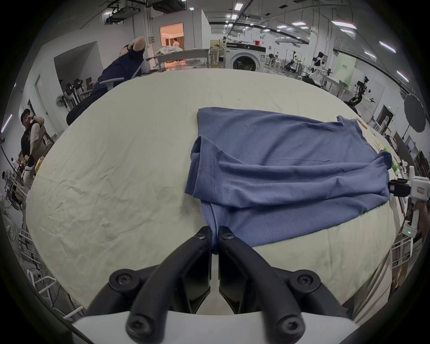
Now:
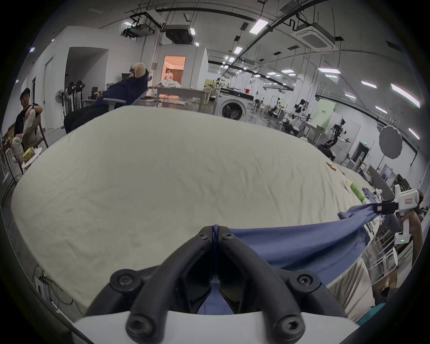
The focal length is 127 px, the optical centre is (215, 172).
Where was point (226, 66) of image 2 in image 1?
[230, 25]
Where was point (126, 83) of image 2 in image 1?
[121, 61]
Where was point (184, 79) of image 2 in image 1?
[186, 44]
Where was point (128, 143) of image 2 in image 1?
[119, 114]
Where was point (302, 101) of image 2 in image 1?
[320, 53]
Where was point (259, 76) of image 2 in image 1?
[268, 30]
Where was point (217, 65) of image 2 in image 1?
[220, 25]
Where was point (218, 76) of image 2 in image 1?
[224, 35]
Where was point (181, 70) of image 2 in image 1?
[181, 37]
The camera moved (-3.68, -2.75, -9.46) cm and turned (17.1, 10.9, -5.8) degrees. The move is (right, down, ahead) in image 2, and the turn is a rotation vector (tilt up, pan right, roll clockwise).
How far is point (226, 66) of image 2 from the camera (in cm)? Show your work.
Same point in image 1: (230, 25)
Lens distortion: too large to triangulate
Depth by eye ≈ 617.2 cm
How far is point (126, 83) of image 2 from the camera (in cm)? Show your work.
Same point in image 1: (121, 61)
Lens distortion: too large to triangulate
Depth by eye ≈ 94.7 cm
